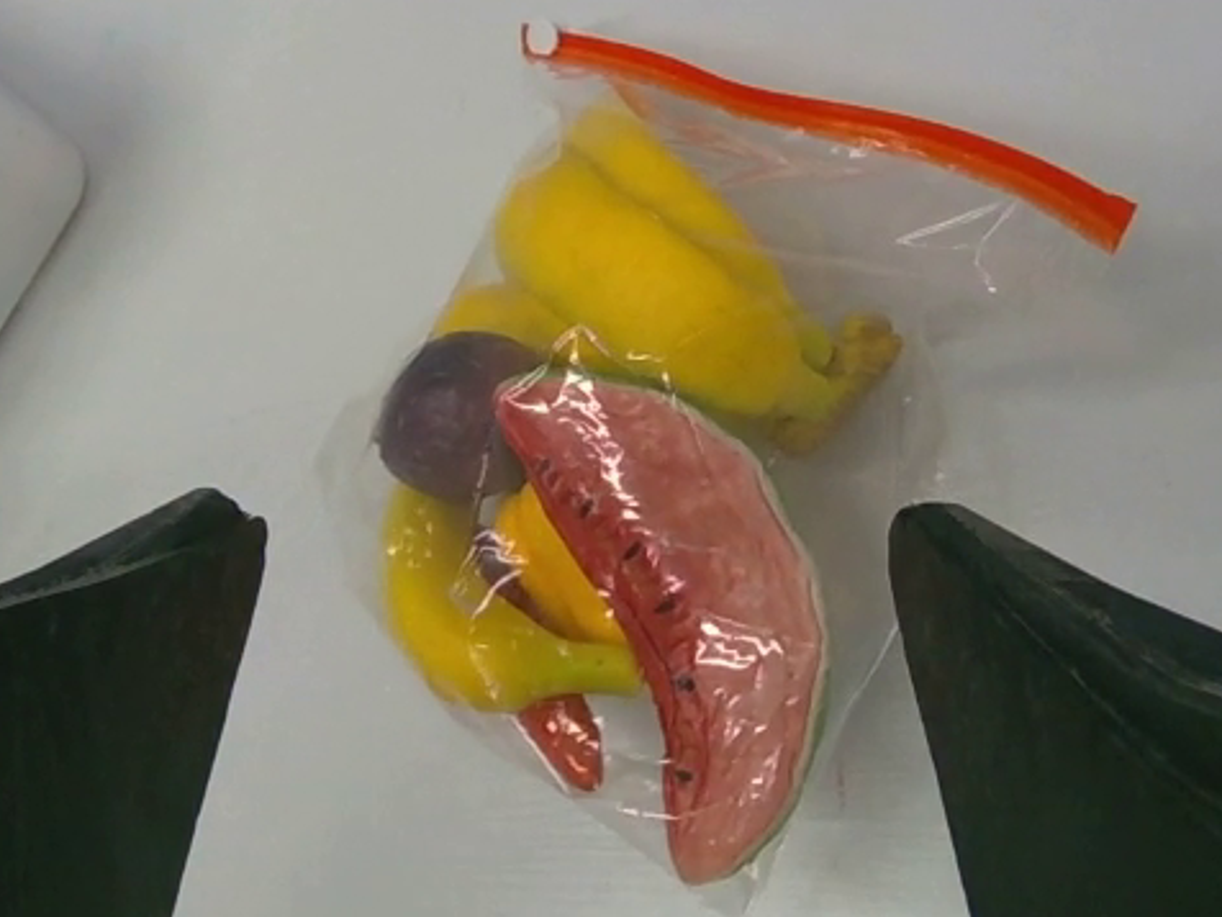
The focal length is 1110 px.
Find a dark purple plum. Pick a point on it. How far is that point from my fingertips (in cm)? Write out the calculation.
Where the fingertips would meet: at (571, 503), depth ~ 14.9 cm
Dark purple plum: at (447, 412), depth ~ 35.1 cm
Ahead = object depth - fingertip depth = 35.1 - 14.9 = 20.2 cm
Right of the fingertips ~ -4.2 cm
Down from the fingertips ~ -0.4 cm
Total distance = sqrt(ahead**2 + right**2 + down**2) = sqrt(20.2**2 + (-4.2)**2 + (-0.4)**2) = 20.6 cm
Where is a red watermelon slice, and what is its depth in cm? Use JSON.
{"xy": [679, 617], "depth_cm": 30.8}
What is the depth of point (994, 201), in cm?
39.1
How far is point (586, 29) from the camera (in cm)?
48.2
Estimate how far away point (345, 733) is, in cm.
44.8
